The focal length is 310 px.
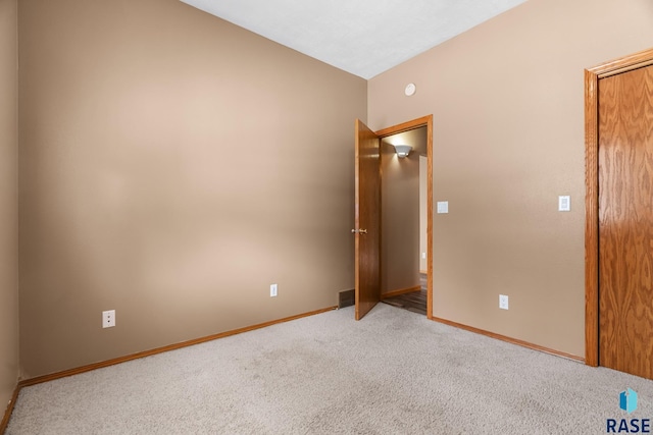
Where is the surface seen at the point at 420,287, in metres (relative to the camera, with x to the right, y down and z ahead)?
(1.35, 1.01, 4.50)

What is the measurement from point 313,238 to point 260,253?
2.04ft

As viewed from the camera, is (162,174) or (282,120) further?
(282,120)

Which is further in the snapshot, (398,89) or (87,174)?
(398,89)

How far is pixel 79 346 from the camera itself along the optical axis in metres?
2.03

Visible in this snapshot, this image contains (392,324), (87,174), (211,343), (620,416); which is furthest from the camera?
(392,324)

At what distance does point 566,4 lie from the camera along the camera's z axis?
2252 millimetres

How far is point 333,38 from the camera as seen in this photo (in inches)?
115

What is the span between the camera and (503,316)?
101 inches

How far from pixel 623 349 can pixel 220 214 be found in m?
3.00

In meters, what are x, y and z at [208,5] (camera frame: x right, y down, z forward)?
(-0.94, -1.69, 2.49)

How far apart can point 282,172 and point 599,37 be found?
257 cm

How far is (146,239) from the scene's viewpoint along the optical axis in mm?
2277

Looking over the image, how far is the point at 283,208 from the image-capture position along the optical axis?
3043mm

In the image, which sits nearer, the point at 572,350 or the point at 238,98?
the point at 572,350

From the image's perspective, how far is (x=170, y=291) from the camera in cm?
238

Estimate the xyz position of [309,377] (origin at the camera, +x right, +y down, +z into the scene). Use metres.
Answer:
(-0.11, 1.00, 1.96)

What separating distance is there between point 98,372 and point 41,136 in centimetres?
153

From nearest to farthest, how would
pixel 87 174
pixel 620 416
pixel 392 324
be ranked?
pixel 620 416 < pixel 87 174 < pixel 392 324

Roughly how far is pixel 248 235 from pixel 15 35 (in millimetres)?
1930

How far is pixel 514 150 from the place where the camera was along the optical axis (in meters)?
2.52

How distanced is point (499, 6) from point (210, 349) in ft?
11.5

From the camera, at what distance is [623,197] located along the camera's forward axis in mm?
2023
